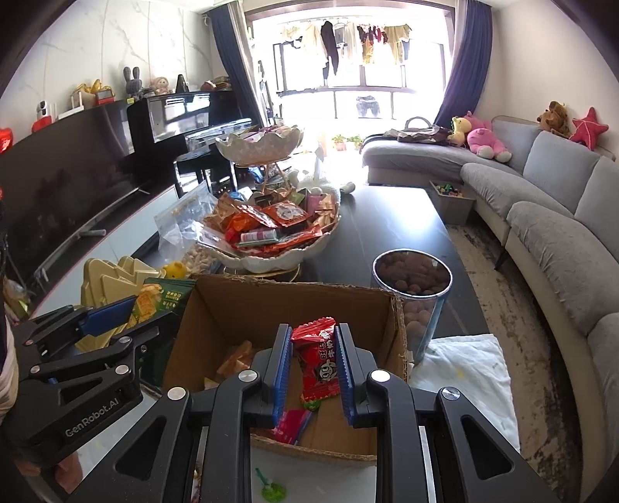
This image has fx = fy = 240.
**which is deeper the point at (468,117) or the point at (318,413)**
point at (468,117)

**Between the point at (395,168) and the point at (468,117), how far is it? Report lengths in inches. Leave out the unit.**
47.4

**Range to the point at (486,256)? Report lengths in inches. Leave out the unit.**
43.3

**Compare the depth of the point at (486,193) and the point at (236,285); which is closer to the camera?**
point at (236,285)

